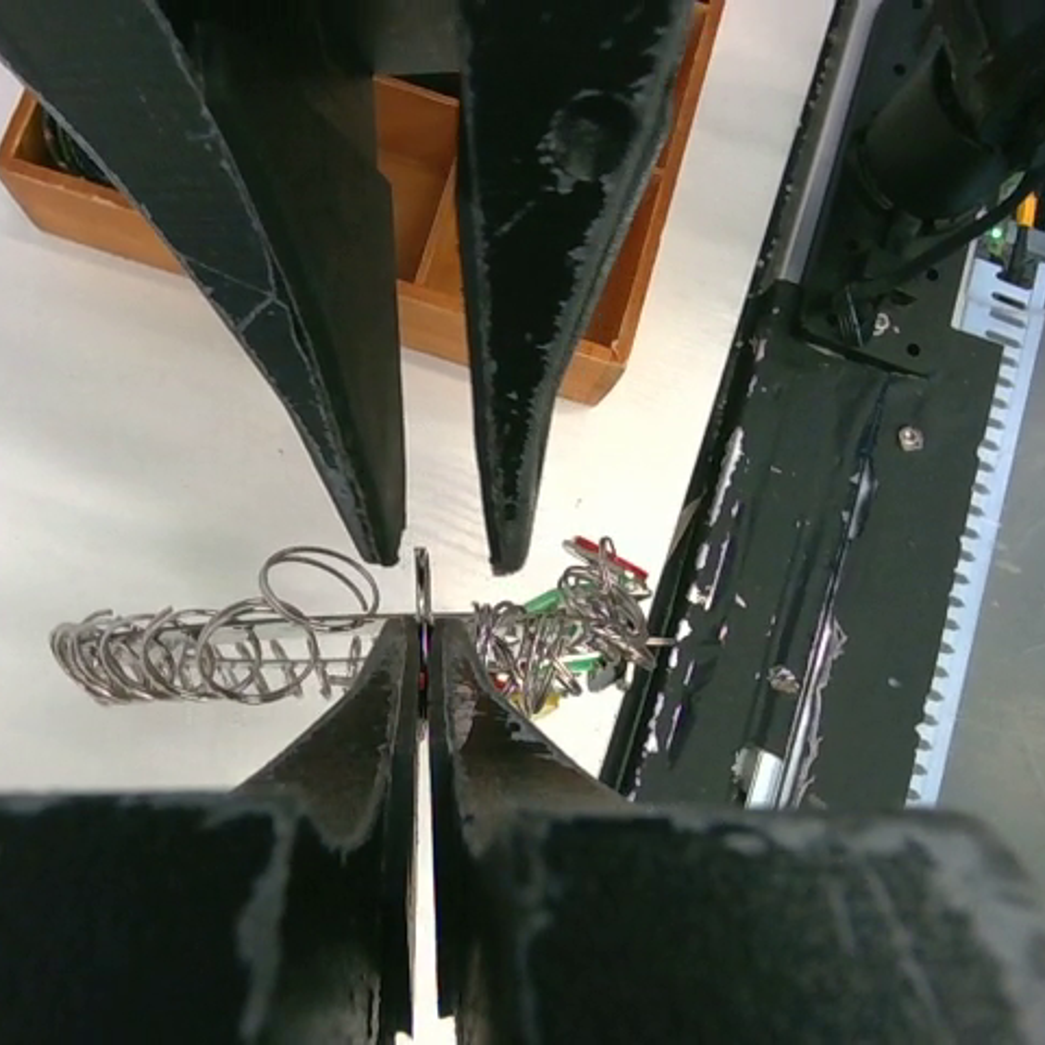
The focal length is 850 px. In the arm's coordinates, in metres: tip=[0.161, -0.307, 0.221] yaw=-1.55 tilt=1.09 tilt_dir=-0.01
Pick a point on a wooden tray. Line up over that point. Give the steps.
Wooden tray: pixel (416, 120)
Spot straight below the gripper: (402, 670)
Error right in the image ≈ 0.005 m
Error up in the image ≈ 0.227 m
Image right, in the arm's axes = (cos(yaw), sin(yaw)) = (cos(-1.55), sin(-1.55)) = (0.021, -1.000)
Image up, in the arm's axes = (-sin(yaw), cos(yaw)) = (1.000, 0.021)
Move = error right × image right + error up × image up = 0.005 × (0.021, -1.000) + 0.227 × (1.000, 0.021) = (0.227, 0.000) m
New position = tip + move = (0.161, -0.307) + (0.227, 0.000) = (0.388, -0.307) m
Distance to move = √(0.227² + 0.000²) = 0.227 m
Lined up to begin with (within 0.02 m)? 0.227 ≥ 0.02, so no
